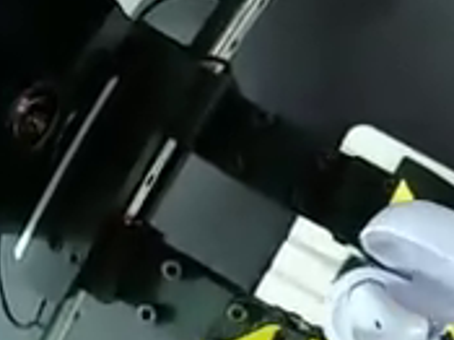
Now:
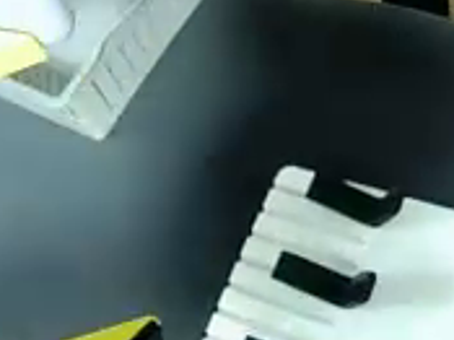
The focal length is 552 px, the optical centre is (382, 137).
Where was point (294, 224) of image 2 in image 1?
hidden
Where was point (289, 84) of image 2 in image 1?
[368, 5]
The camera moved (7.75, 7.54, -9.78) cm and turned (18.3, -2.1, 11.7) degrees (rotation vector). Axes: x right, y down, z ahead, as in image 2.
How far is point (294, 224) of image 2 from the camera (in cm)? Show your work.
Match in image 1: hidden, so can't triangulate
Estimated depth: about 38.0 cm
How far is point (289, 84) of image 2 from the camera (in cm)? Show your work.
Match in image 1: (368, 5)
Lens distortion: small
Corrected for the turn = (368, 5) rotated by (-18.3, 2.1, -11.7) degrees = (380, 186)
Parallax in y = 186 - 84 = 102 px
Pixels from centre = 186 - 137 = 49 px
Depth = (focal length * move down - pixels from centre * move ahead) / parallax = (552 * 7.54 - 49 * (-9.78)) / 102 = (4162.08 - (-479.22)) / 102 = 4641.3 / 102 = 45.5 cm
